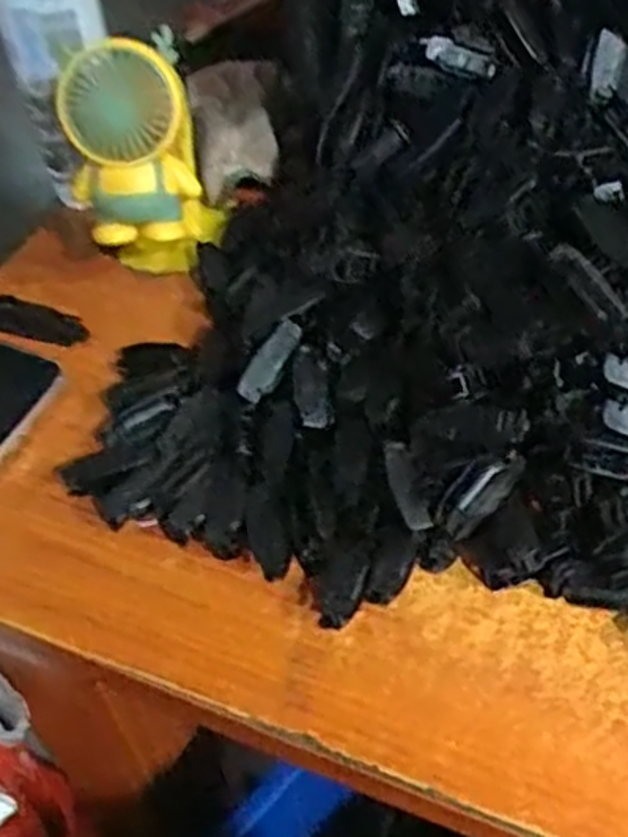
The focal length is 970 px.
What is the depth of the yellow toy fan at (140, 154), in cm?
56.6
